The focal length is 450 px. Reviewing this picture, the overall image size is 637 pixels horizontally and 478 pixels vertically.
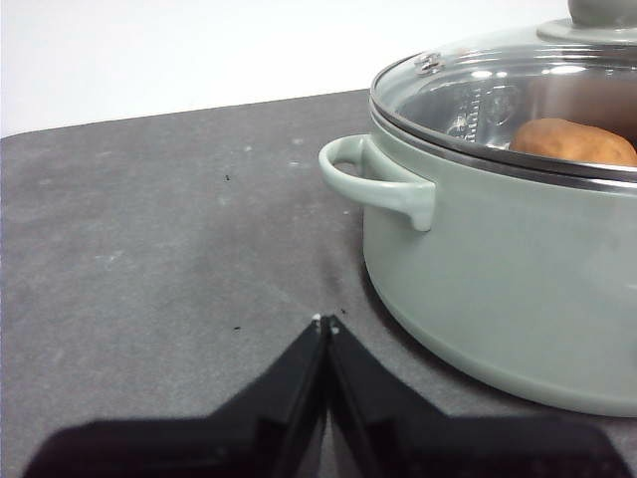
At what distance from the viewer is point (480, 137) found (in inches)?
12.98

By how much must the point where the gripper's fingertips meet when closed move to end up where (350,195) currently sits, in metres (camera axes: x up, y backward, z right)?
(0.047, -0.071, 0.011)

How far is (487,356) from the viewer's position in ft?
0.70

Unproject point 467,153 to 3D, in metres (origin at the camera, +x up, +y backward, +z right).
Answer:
(0.035, -0.182, 0.057)

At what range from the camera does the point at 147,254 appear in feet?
1.25

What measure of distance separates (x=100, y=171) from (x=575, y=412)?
53.0cm

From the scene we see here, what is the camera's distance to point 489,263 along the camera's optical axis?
191mm

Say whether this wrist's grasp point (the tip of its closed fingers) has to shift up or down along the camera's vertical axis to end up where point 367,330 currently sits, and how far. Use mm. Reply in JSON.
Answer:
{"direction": "down", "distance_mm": 31}

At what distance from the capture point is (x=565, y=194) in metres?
0.16

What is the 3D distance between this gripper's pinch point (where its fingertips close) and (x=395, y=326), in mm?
168

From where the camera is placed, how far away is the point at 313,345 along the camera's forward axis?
0.357 feet

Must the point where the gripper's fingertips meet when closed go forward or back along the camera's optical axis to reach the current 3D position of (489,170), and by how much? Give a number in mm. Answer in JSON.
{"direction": "forward", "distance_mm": 44}

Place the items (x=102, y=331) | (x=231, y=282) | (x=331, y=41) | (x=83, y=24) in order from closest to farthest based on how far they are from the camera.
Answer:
(x=102, y=331) < (x=231, y=282) < (x=83, y=24) < (x=331, y=41)

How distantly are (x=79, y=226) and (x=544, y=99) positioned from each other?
0.41 m

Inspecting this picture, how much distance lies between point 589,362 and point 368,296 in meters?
0.15

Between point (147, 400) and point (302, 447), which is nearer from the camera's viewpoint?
point (302, 447)

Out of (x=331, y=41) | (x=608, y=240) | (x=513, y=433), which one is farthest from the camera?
(x=331, y=41)

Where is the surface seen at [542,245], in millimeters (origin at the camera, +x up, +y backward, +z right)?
(-2, -173, 83)

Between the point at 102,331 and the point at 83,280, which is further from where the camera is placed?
the point at 83,280

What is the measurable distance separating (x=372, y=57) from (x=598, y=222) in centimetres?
66.0

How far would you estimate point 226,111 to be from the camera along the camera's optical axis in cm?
70.9

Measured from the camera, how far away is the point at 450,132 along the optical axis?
0.31 metres

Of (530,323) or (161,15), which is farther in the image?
(161,15)

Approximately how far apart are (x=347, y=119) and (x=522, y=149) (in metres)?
0.39

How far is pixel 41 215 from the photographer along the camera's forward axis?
45.4 centimetres

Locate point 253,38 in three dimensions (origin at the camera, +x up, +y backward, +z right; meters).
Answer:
(0.307, -0.692, -0.111)

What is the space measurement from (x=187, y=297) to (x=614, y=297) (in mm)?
265
